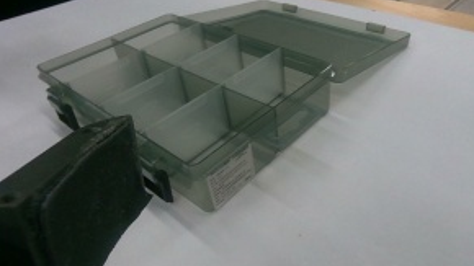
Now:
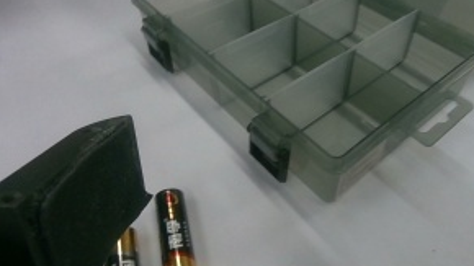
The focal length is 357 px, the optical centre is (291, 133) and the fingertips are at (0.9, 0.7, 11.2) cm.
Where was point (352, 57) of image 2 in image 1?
[223, 92]
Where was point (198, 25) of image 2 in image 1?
[97, 87]
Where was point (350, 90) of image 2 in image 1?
[233, 120]
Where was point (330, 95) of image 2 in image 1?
[214, 126]
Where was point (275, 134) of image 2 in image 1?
[151, 160]
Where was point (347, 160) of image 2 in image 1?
[206, 166]
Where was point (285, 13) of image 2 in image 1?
[169, 67]
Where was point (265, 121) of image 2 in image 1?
[144, 151]
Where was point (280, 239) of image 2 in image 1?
[166, 249]
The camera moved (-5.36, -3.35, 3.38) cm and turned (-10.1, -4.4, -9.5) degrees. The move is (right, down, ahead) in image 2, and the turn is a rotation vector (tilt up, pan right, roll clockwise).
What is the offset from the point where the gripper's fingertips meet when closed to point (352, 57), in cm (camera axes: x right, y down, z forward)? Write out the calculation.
Match in image 1: (223, 92)
Lens distortion: small
Without the rotation = (223, 92) rotated by (10.1, 4.4, 9.5) degrees = (262, 18)
Disparity in x = 262 − 352 = -90 px
Pixels from centre = 262 − 291 = -29 px
Depth = (focal length × move right − pixels from centre × move ahead) ÷ disparity = (357 × (-5.36) − (-29) × 3.38) ÷ (-90) = (-1913.52 − (-98.02)) ÷ (-90) = -1815.5 ÷ (-90) = 20.2 cm
Right of the camera = (x − centre x) × depth ÷ focal length = (352 − 291) × 20.2 ÷ 357 = 3.5 cm
Down from the camera = (y − centre y) × depth ÷ focal length = (57 − 133) × 20.2 ÷ 357 = -4.3 cm
Offset = (right, down, depth) − fingertips = (3.5, -4.3, 20.2) − (0.9, 0.7, 11.2) = (2.6, -5.0, 9.0) cm
Would closing now pinch that exact spot? no
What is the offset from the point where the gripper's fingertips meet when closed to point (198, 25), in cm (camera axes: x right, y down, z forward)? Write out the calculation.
Match in image 1: (97, 87)
Lens distortion: small
Without the rotation = (97, 87) rotated by (10.1, 4.4, 9.5) degrees = (139, -6)
Disparity in x = 139 − 198 = -59 px
Pixels from centre = 139 − 291 = -152 px
Depth = (focal length × move right − pixels from centre × move ahead) ÷ disparity = (357 × (-5.36) − (-152) × 3.38) ÷ (-59) = (-1913.52 − (-513.76)) ÷ (-59) = -1399.76 ÷ (-59) = 23.7 cm
Right of the camera = (x − centre x) × depth ÷ focal length = (198 − 291) × 23.7 ÷ 357 = -6.2 cm
Down from the camera = (y − centre y) × depth ÷ focal length = (25 − 133) × 23.7 ÷ 357 = -7.2 cm
Offset = (right, down, depth) − fingertips = (-6.2, -7.2, 23.7) − (0.9, 0.7, 11.2) = (-7.1, -7.9, 12.5) cm
Would closing now pinch that exact spot? no
